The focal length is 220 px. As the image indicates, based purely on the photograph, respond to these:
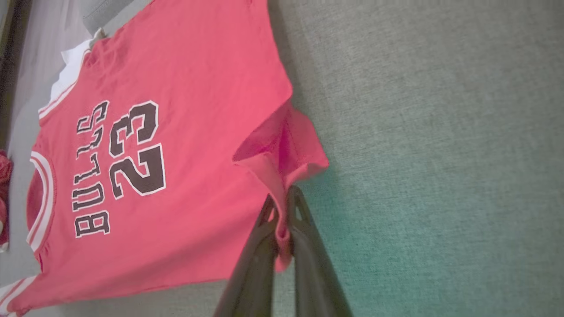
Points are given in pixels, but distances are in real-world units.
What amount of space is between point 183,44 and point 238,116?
0.106 metres

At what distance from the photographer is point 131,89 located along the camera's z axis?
8.70 inches

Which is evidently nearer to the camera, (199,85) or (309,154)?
(309,154)

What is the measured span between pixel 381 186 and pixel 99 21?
25.47 inches

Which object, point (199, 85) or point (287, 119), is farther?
point (199, 85)

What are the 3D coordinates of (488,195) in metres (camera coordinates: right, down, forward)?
(0.108, 0.010, 0.110)

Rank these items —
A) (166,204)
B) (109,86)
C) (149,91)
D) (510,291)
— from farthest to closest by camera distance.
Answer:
(109,86) → (149,91) → (166,204) → (510,291)

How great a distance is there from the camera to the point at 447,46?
0.397ft

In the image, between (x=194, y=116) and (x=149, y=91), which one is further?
(x=149, y=91)

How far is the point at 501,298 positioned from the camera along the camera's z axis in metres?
0.107

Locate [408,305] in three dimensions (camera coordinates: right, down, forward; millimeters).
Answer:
(73, 75, 122)

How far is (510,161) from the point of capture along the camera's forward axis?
0.352ft

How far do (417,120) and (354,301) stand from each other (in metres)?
0.115

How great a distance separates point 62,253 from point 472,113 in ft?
1.340

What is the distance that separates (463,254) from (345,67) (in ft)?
0.425

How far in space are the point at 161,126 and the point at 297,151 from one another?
0.438 ft

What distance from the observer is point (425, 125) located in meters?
0.122

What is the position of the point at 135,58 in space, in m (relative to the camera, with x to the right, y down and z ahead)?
(-0.158, -0.126, 0.229)

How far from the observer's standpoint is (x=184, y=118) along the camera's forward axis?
185 millimetres

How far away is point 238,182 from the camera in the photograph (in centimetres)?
14.8

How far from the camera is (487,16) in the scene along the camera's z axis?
4.50 inches

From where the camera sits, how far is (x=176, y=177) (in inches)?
7.07

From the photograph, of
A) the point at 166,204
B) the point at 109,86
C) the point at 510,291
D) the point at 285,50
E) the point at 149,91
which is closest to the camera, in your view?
the point at 510,291
